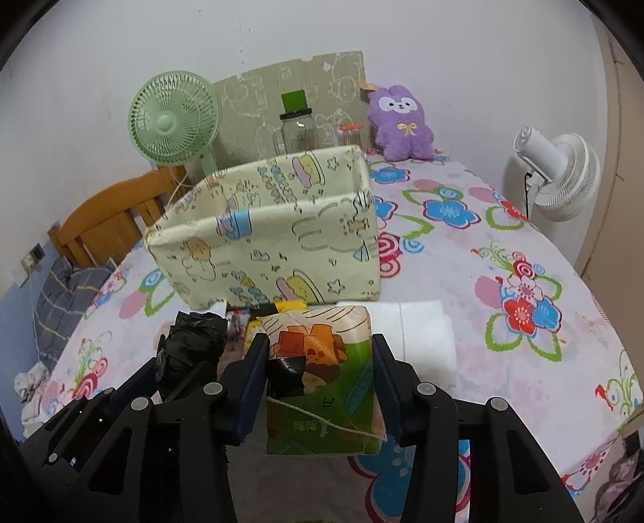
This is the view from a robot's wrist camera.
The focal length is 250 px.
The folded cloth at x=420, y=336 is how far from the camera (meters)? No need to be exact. 0.15
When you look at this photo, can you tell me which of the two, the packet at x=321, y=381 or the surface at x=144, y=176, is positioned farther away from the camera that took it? surface at x=144, y=176
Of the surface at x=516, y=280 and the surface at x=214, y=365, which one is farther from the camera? surface at x=516, y=280
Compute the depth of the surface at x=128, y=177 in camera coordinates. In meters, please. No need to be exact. 0.64
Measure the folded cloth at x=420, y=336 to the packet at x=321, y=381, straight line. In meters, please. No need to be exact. 0.08
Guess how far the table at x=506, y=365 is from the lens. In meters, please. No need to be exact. 0.14
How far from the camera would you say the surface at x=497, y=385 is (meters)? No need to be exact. 0.13
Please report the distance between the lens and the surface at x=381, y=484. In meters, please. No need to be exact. 0.10
